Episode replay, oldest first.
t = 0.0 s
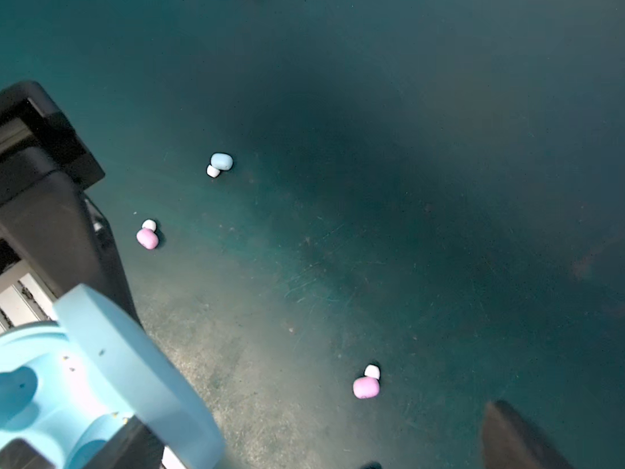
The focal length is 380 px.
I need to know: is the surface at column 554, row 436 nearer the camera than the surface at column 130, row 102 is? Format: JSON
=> {"value": true}
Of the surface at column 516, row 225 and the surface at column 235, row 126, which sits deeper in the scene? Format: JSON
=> {"value": "surface at column 235, row 126"}
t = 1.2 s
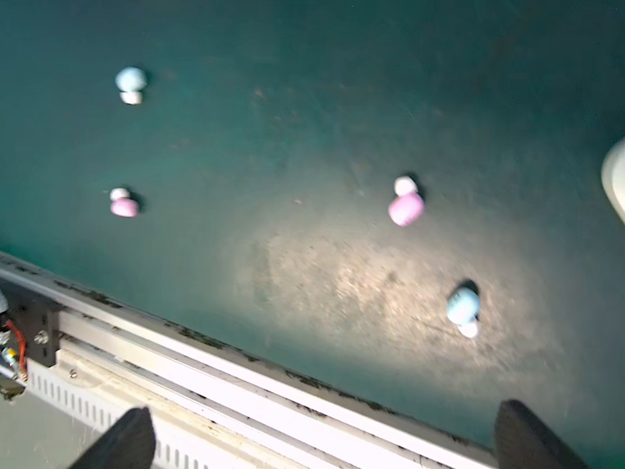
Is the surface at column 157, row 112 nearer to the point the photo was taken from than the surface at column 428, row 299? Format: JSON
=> {"value": false}
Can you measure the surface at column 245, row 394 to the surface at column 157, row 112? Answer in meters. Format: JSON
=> {"value_m": 0.230}
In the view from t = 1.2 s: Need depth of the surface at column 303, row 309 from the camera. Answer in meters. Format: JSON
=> {"value_m": 0.292}
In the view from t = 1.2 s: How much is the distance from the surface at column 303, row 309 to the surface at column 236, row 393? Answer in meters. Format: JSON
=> {"value_m": 0.102}
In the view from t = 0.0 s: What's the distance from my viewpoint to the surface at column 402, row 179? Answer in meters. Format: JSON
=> {"value_m": 0.372}
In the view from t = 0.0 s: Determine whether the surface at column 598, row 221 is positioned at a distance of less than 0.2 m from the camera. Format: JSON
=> {"value": false}
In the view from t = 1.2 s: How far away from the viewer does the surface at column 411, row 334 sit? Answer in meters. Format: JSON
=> {"value_m": 0.263}
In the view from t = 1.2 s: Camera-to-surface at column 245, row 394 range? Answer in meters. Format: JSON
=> {"value_m": 0.328}
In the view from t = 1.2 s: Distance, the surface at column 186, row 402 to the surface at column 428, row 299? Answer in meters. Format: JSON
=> {"value_m": 0.242}
